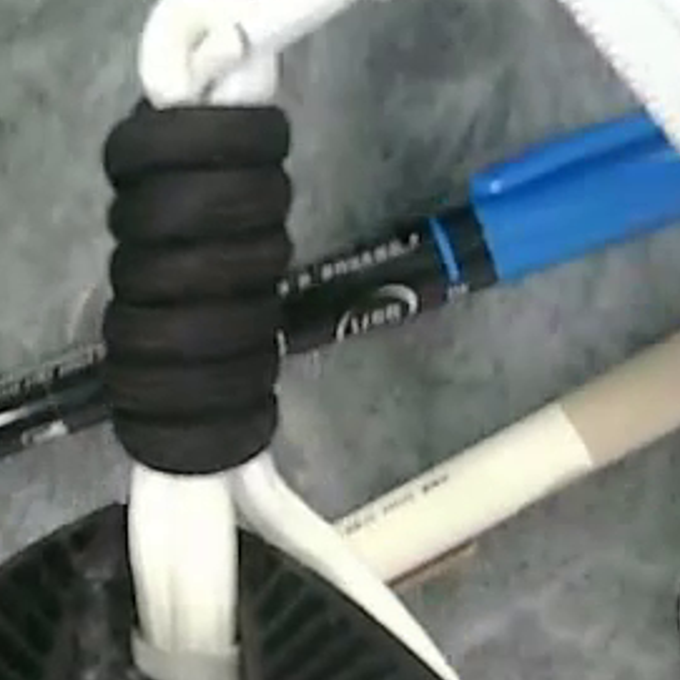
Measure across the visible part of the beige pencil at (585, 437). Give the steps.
True size ≈ 1.1 cm
Edges: (563, 397), (601, 465)
Apparent size = √((601 − 563)² + (465 − 397)²) = 78 px
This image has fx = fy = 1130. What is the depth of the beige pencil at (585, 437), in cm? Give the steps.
Distance = focal length × true size / apparent size = 1130 × 1.1 / 78 = 15.9 cm
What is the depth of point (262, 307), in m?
0.11
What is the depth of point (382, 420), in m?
0.16
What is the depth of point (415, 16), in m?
0.14
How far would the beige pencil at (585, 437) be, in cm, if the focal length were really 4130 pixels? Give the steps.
Distance = focal length × true size / apparent size = 4130 × 1.1 / 78 = 58.2 cm
